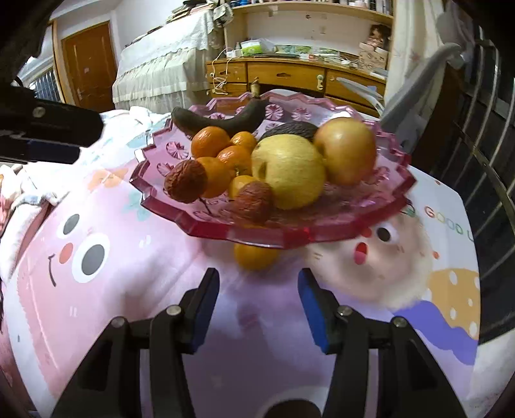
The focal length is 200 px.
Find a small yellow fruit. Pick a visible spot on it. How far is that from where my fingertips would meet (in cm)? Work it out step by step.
Where the fingertips would meet: pixel (260, 275), depth ≈ 12.9 cm
Small yellow fruit: pixel (251, 257), depth ≈ 14.0 cm
Ahead = object depth - fingertip depth = 14.0 - 12.9 = 1.1 cm
Right of the fingertips ≈ -0.6 cm
Down from the fingertips ≈ -1.1 cm
Distance = √(ahead² + right² + down²) = √(1.1² + (-0.6)² + (-1.1)²) = 1.7 cm
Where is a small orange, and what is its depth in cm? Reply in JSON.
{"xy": [210, 140], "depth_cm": 18.9}
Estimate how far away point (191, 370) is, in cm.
10.5
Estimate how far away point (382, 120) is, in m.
0.36
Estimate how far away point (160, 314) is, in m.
0.07
